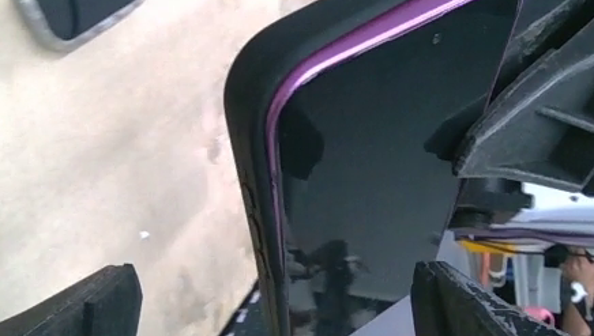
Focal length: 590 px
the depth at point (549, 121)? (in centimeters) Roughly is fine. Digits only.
19
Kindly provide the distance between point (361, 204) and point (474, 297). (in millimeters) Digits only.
47
